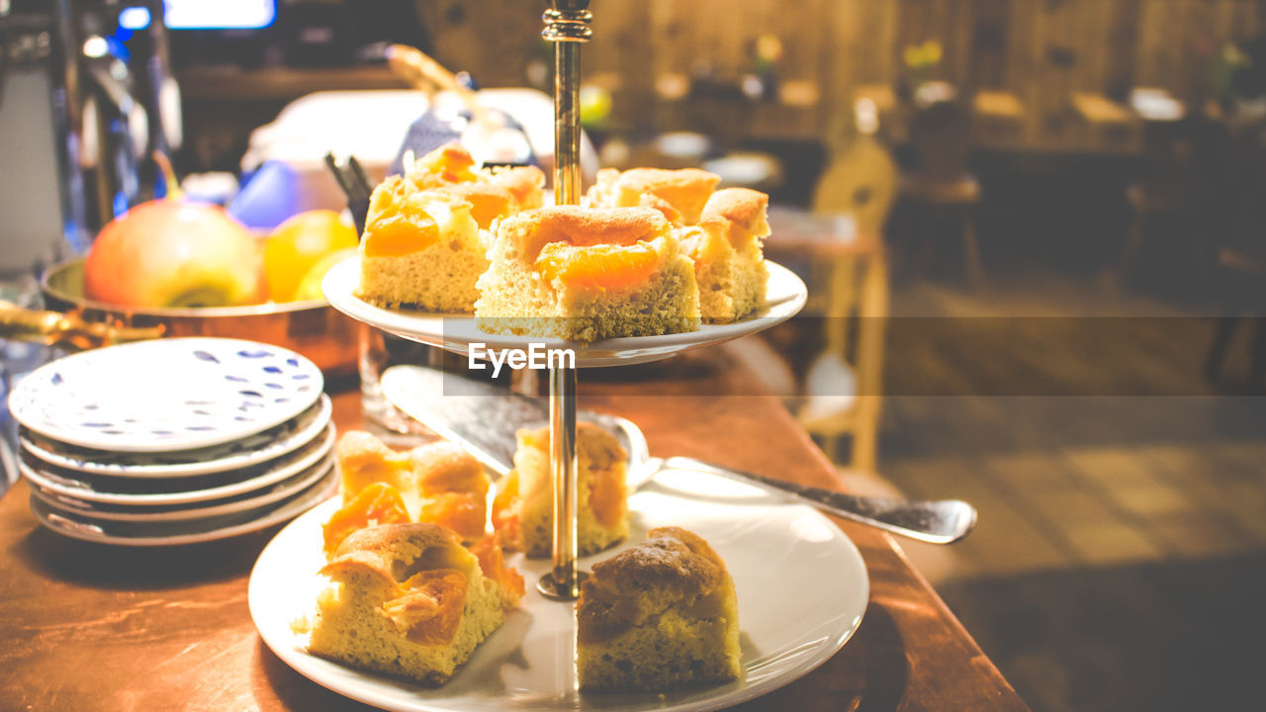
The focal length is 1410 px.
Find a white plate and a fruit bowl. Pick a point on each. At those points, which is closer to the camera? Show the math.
White plate: at (587, 352), depth ≈ 51.0 cm
Fruit bowl: at (221, 322), depth ≈ 78.7 cm
Comparison: 51.0 < 78.7
Answer: white plate
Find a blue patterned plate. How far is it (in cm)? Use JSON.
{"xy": [166, 393], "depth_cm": 69.6}
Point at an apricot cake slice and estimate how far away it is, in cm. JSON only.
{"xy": [587, 276], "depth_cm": 51.5}
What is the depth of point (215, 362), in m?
0.730
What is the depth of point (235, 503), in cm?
64.6
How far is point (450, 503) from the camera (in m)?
0.620
